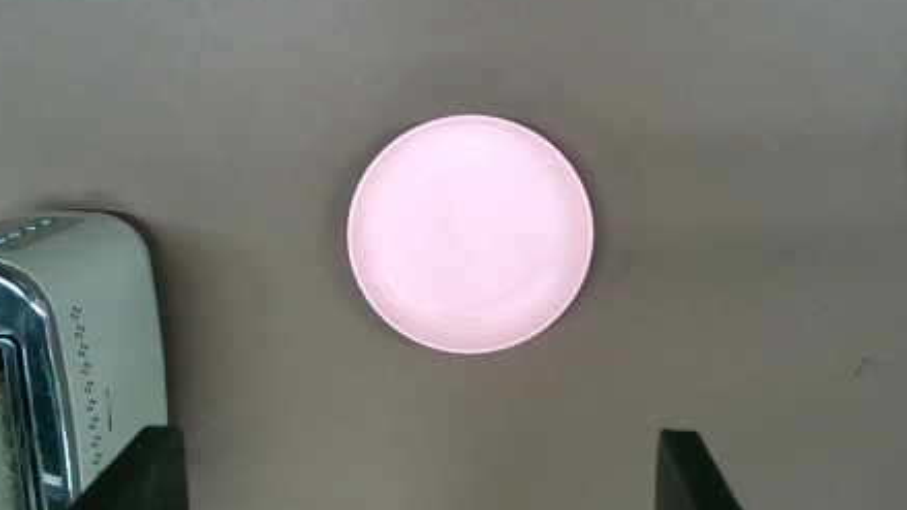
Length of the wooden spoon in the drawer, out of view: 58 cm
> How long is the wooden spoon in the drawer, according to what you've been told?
58 cm.
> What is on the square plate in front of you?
The plate is round, not square, and it's empty.
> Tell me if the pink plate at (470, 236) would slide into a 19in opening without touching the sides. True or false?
True.
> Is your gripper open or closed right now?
It's open.
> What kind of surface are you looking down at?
A plain, smooth grey-brown surface.
